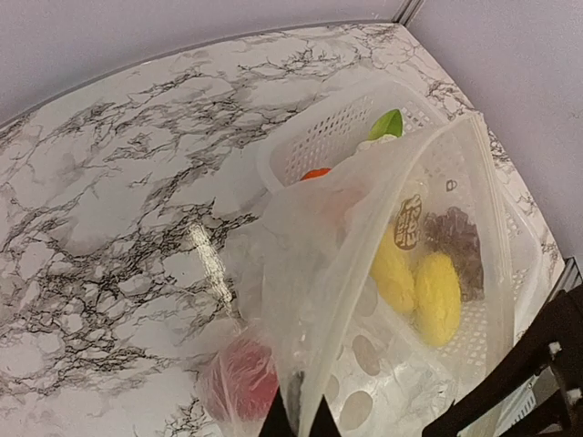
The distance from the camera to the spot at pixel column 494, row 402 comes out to 0.088 metres.
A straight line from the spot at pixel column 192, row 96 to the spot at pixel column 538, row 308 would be 0.702 metres long.
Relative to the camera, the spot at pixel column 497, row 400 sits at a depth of 0.088 metres.
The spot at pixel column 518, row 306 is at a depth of 0.305 metres.
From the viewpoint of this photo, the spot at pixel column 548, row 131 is 0.478 metres away.
